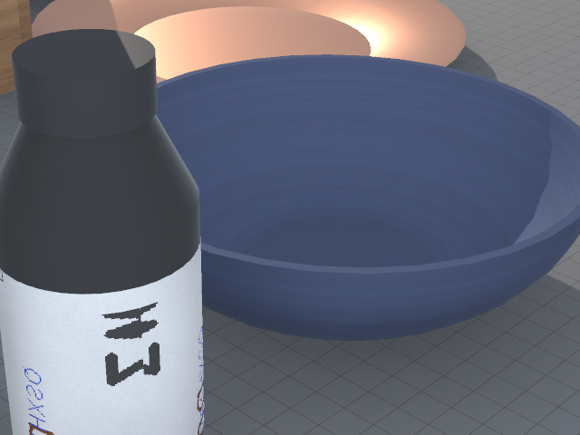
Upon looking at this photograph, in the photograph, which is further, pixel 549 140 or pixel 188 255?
pixel 549 140

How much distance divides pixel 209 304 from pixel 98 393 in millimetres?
70

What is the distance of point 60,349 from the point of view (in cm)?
25.8

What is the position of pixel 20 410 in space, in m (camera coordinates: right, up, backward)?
(-0.063, -0.045, -0.274)

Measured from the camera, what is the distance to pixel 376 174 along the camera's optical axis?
43.1 cm

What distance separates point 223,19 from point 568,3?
0.634 feet

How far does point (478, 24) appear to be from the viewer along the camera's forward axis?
0.61m

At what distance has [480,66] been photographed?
0.56 meters

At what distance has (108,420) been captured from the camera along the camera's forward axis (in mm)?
266

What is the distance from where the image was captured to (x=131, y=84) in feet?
0.80

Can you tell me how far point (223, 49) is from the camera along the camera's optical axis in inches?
22.13

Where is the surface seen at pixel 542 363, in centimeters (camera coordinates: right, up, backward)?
(7.4, -4.3, -34.6)

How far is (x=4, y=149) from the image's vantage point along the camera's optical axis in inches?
18.44

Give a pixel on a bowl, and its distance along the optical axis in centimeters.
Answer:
[370, 191], 42.7 centimeters

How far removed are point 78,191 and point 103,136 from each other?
0.041 ft

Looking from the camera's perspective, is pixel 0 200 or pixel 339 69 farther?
pixel 339 69

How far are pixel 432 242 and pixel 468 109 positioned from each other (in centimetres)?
5.5

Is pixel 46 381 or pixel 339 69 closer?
pixel 46 381
